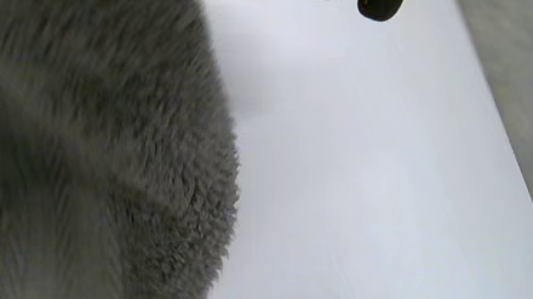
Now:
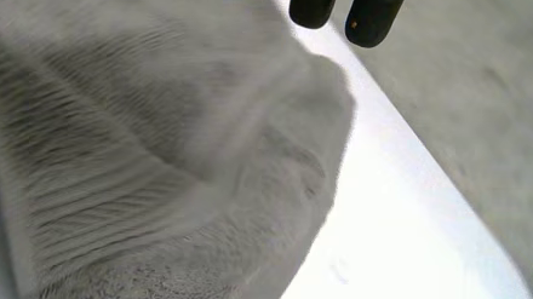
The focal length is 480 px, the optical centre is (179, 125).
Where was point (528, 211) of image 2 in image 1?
out of view
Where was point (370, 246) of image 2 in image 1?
out of view
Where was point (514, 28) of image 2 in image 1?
out of view
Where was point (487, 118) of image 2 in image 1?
out of view
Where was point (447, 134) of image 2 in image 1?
out of view
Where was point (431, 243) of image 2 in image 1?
out of view
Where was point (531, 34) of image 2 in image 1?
out of view
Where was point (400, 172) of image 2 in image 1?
[477, 231]
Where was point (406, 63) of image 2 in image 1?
out of view
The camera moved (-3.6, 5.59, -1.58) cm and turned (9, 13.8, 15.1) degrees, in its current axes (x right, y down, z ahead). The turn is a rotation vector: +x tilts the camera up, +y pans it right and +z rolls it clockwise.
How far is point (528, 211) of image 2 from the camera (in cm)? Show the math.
Match in image 1: out of view, so can't triangulate
Depth by eye: about 55.9 cm
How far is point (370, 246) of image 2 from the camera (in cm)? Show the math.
Match in image 1: out of view, so can't triangulate
Depth by eye: about 32.7 cm
